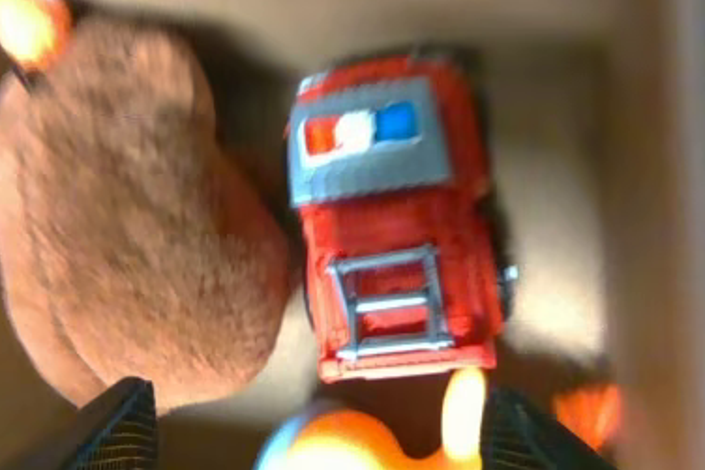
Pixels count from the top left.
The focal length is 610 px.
How long is the plush, measured along its longest visible side? Answer in a sentence.
It's 9.4 cm long.
What's the actual width across the plush? Tell me briefly.
6.5 cm or so.
